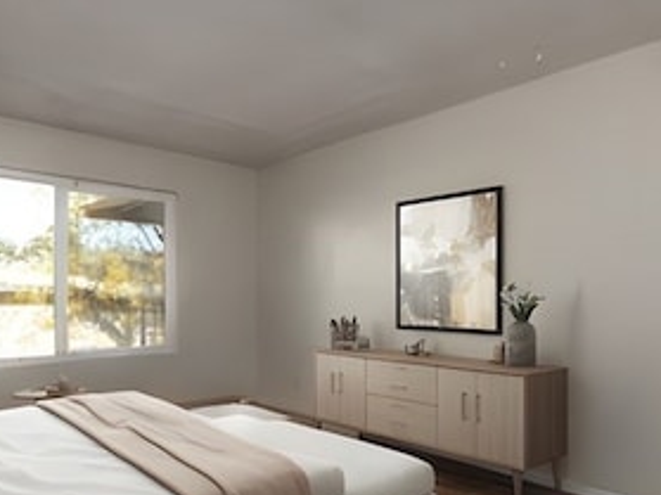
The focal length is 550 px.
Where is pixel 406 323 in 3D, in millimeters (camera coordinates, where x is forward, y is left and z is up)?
(4396, -629, -638)

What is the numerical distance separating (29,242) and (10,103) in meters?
1.09

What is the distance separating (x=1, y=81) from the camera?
12.8 ft

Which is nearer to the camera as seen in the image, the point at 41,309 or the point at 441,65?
the point at 441,65

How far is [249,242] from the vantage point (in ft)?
19.8

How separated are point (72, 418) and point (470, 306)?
8.61 feet

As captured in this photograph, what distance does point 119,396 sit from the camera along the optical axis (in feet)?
10.2

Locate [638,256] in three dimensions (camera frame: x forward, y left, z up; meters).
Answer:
(3.10, -1.78, -0.07)

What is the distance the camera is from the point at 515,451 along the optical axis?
306cm

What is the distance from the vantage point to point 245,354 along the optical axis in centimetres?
591

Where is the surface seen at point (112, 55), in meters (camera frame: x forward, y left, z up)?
(3.46, 1.24, 1.07)

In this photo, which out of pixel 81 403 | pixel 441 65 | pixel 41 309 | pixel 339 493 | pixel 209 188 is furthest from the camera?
pixel 209 188

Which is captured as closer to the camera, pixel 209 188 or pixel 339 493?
pixel 339 493

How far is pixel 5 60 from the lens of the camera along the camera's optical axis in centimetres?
357

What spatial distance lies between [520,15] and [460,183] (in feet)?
4.60

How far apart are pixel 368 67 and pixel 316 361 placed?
2.42 m

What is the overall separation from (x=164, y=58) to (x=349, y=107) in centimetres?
138

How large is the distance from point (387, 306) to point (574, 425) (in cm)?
180

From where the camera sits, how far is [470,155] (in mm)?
4057

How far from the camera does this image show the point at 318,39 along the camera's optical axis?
3204 millimetres

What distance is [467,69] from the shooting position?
11.6 feet

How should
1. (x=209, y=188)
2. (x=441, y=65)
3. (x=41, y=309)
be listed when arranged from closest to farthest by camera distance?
(x=441, y=65)
(x=41, y=309)
(x=209, y=188)

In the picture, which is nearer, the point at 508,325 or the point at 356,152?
the point at 508,325
